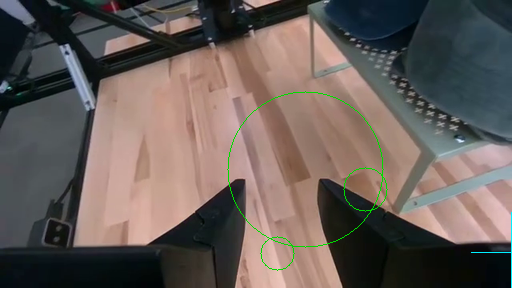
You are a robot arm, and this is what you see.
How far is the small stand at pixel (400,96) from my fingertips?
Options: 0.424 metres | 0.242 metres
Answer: 0.242 metres
